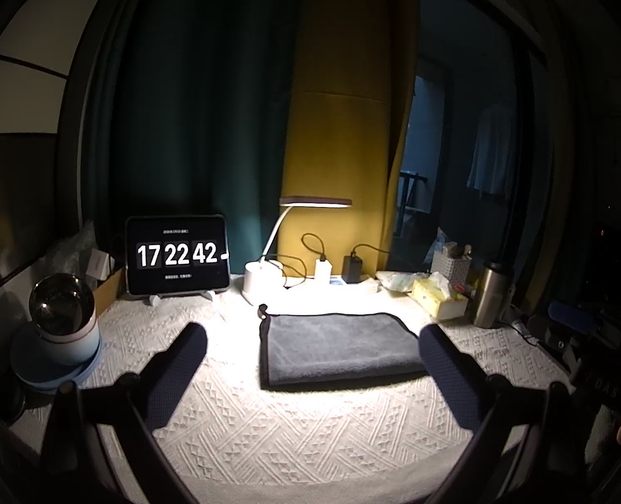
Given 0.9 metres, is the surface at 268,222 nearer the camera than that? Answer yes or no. Yes.
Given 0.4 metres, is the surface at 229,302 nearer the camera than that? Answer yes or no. No.
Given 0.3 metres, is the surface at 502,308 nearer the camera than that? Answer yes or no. No.
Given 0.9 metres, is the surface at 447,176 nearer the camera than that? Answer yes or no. No.
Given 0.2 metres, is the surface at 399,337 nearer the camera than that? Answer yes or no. No.
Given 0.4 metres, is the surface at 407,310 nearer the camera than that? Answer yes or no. No.
